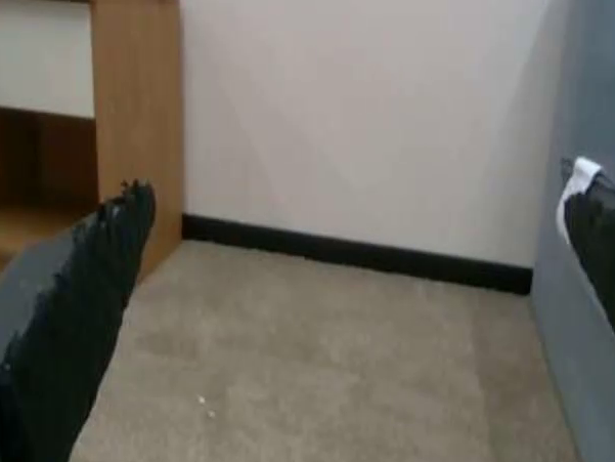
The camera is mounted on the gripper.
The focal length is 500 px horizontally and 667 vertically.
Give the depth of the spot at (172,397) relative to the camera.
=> approximately 77.8 cm
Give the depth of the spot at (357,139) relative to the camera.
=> approximately 112.6 cm
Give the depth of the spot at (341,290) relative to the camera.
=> approximately 108.8 cm
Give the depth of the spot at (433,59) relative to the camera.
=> approximately 105.5 cm
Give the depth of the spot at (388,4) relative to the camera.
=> approximately 105.3 cm
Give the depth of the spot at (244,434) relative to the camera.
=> approximately 72.2 cm
